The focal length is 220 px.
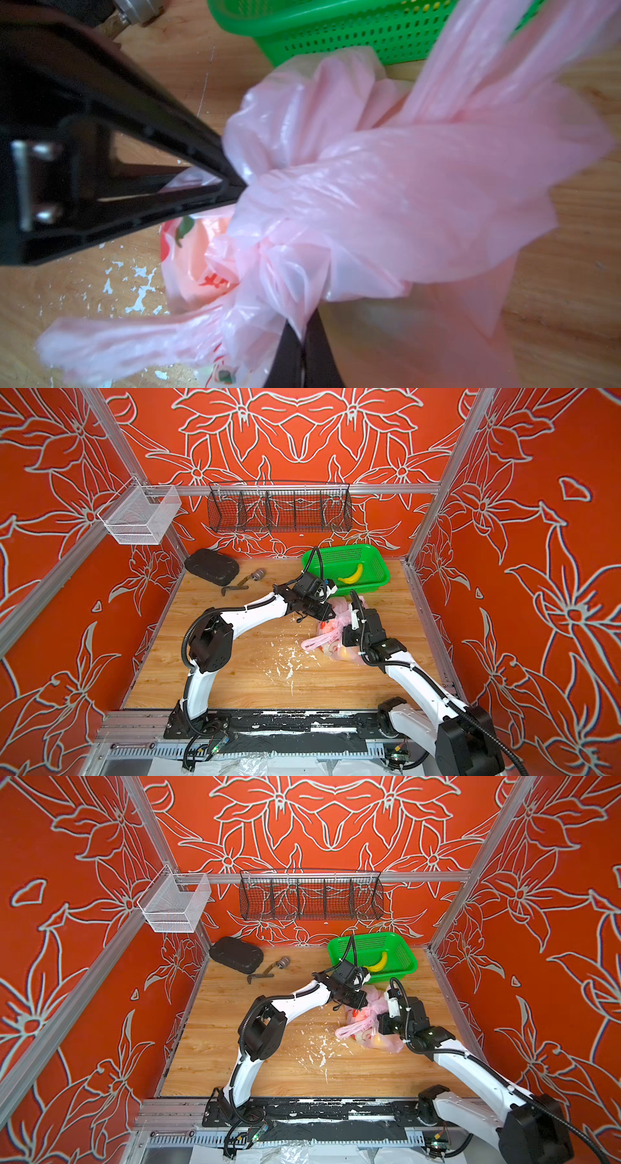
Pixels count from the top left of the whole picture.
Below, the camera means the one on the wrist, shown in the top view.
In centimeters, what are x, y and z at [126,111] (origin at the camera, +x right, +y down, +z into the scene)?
(-5.2, -2.1, 6.4)

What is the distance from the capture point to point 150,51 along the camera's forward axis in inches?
14.16

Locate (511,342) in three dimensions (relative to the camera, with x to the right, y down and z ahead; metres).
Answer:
(0.148, 0.103, 0.155)

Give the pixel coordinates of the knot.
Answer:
(265, 242)

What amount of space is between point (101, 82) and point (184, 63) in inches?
12.97

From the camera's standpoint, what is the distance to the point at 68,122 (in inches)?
2.40

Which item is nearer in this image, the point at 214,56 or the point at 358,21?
the point at 358,21

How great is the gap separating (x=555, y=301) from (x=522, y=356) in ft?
0.14

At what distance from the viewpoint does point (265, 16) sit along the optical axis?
0.560ft

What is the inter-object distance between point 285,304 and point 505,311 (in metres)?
0.18

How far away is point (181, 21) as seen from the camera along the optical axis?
0.36 m

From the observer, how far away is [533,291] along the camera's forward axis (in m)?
0.16

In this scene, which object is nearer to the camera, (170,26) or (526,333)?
(526,333)

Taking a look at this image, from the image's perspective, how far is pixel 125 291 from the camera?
9.38 inches

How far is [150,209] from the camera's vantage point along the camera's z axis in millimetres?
87

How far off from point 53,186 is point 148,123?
0.04 metres

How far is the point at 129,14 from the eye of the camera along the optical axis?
0.35 metres

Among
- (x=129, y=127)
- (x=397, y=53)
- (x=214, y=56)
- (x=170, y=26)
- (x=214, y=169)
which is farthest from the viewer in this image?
(x=170, y=26)
